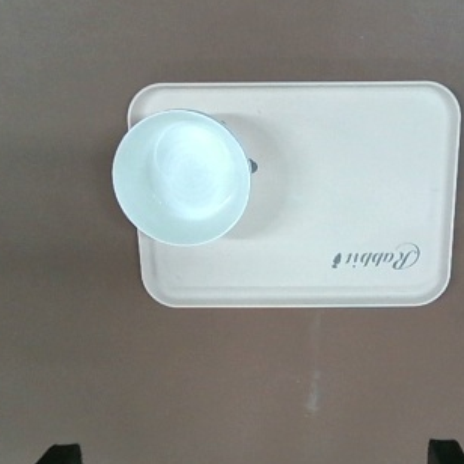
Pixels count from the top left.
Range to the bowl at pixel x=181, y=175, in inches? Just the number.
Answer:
21.4
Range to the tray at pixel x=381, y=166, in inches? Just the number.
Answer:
21.9
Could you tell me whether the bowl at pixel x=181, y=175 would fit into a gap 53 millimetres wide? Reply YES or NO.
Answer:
NO
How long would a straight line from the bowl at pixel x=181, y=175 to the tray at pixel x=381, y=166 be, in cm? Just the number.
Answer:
18.9
